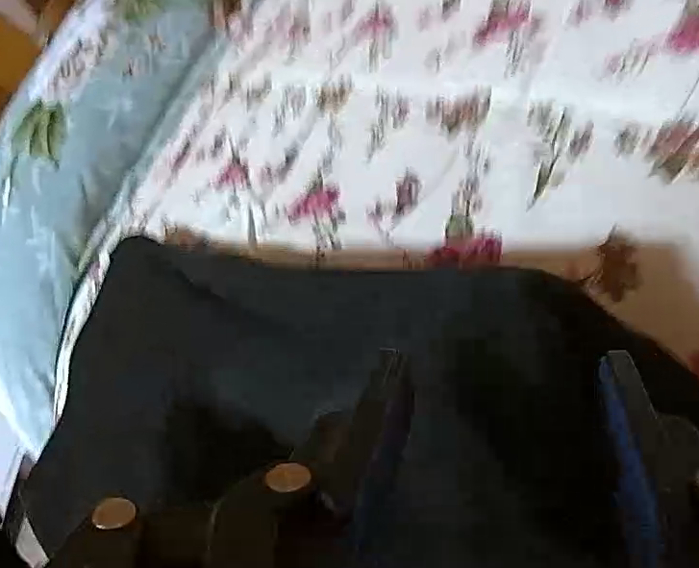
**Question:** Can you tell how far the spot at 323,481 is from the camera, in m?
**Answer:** 0.09

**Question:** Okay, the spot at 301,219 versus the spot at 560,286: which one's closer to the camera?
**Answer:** spot at 560,286

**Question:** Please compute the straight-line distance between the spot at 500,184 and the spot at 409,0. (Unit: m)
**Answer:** 0.17

